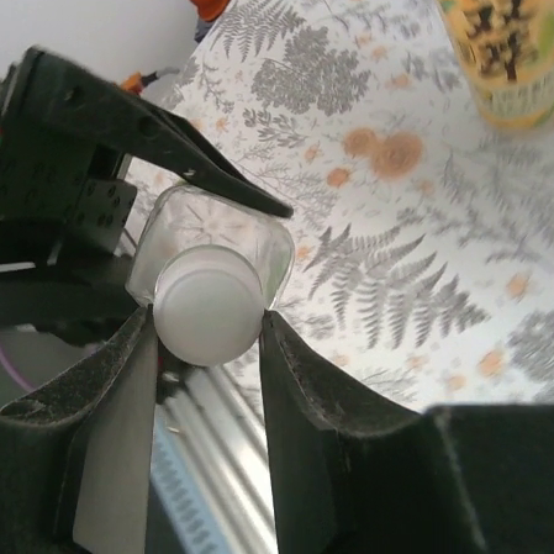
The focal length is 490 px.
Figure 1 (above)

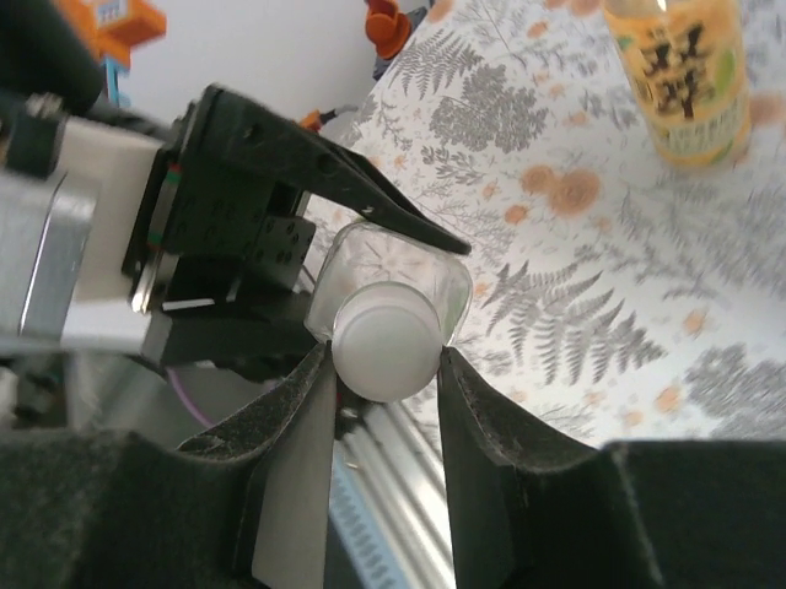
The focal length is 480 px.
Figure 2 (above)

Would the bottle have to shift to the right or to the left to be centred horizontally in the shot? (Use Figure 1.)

left

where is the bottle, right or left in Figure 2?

right

